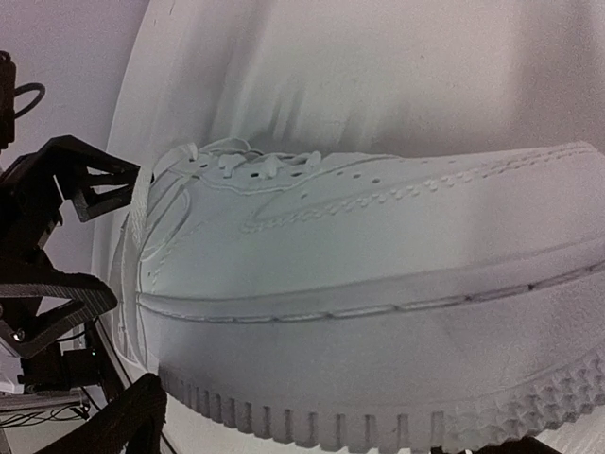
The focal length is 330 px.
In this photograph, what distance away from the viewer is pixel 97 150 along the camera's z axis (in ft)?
0.619

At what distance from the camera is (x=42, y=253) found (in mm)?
169

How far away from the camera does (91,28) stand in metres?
0.416

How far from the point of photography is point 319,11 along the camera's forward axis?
17.8 centimetres

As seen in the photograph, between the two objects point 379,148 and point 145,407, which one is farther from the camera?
point 379,148

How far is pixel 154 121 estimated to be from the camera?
34.2 centimetres

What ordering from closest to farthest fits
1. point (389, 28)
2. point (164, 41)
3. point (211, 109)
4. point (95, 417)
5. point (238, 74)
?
1. point (95, 417)
2. point (389, 28)
3. point (238, 74)
4. point (211, 109)
5. point (164, 41)

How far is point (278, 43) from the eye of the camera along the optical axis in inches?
7.96

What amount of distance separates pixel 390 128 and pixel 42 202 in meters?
0.218

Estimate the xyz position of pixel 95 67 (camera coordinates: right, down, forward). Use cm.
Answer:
(-35.1, -28.0, 44.9)

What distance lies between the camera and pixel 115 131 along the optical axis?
467mm

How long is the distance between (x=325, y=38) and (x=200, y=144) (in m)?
0.138

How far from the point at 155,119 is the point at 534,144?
0.364 metres

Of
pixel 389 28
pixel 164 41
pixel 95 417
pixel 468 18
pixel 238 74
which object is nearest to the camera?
pixel 95 417

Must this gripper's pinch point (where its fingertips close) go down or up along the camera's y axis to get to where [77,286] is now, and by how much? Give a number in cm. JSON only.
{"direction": "up", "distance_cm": 2.5}

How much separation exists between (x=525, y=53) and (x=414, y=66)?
0.176ft

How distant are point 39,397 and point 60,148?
0.718 metres

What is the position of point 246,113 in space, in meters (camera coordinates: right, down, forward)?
(-0.035, -0.081, 0.221)

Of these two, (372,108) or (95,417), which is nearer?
(95,417)

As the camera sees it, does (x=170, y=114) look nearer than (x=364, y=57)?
No

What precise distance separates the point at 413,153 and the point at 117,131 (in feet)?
1.582

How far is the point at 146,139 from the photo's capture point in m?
0.355

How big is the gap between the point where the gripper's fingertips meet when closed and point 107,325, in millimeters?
494

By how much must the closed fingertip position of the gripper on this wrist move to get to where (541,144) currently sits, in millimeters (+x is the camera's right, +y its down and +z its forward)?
(93, -83, 5)

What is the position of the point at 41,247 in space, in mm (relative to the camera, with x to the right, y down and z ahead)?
(-173, 13, 175)

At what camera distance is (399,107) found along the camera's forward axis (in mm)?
142

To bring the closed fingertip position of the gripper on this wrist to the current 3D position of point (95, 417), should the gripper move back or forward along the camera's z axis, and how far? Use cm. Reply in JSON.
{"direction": "back", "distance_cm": 3.1}
